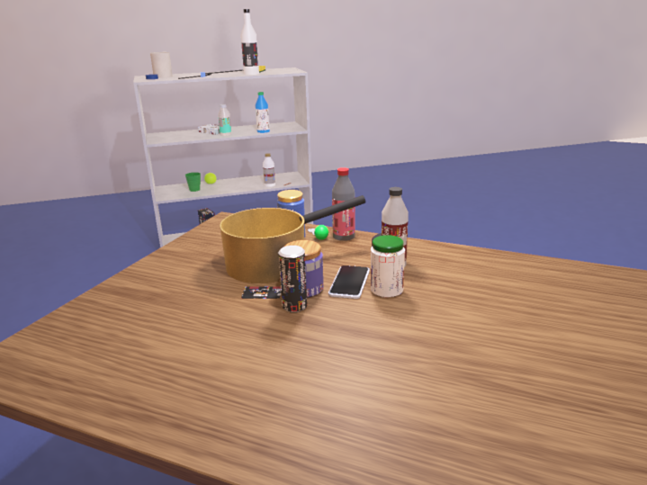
Which is nearer to the camera, would you say: the spot at (288, 365) or the card at pixel (261, 292)? Reply in plain English.
Answer:
In the comparison between the spot at (288, 365) and the card at pixel (261, 292), the closer to the camera is the spot at (288, 365).
depth check: the pot at pixel (264, 252) beyond the bottle at pixel (347, 216)? (Y/N)
Answer:
N
What is the depth value of the can at pixel (292, 278)? Reply in plain English.
Answer:
The scene depth at the can at pixel (292, 278) is 1.10 m.
Given the spot at (265, 239) and the spot at (299, 202), return the one closer to the camera. Reply in plain English.
Answer:
Of the spot at (265, 239) and the spot at (299, 202), the lower depth value goes to the spot at (265, 239).
The can at pixel (292, 278) to the spot at (289, 311), how far? Reply in plain English.
Answer:
The 3D distance between the can at pixel (292, 278) and the spot at (289, 311) comes to 0.08 m.
